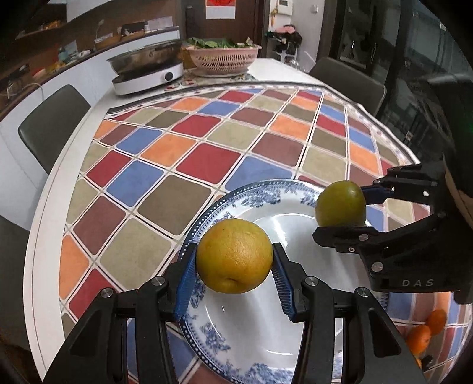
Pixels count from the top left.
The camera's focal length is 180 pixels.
[request] Identify whichever of the pink basket seen at column 214, row 60 and the large yellow fruit seen at column 233, row 260 lies farther from the camera. Tell me briefly.
[reply] The pink basket is further.
[request] What would you say the width of the large yellow fruit seen at column 233, row 260 is? Tell me briefly.
[reply] I'd estimate 0.043 meters.
